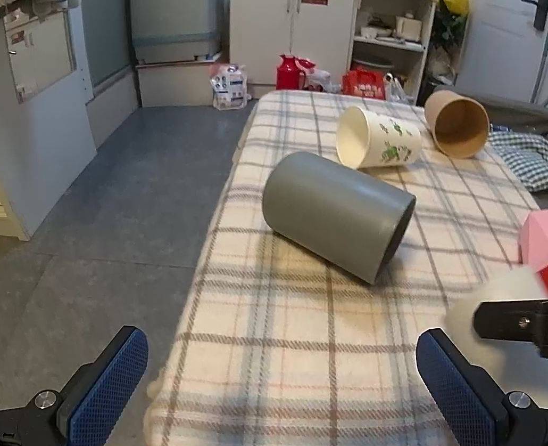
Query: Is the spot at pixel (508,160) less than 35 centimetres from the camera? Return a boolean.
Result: False
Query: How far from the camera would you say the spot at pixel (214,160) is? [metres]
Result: 1.380
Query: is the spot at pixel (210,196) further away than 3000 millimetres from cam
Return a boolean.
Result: False
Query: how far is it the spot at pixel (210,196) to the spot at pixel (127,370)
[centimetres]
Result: 112.3
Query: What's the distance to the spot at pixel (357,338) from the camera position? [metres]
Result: 0.203
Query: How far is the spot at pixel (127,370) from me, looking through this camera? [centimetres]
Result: 8.7
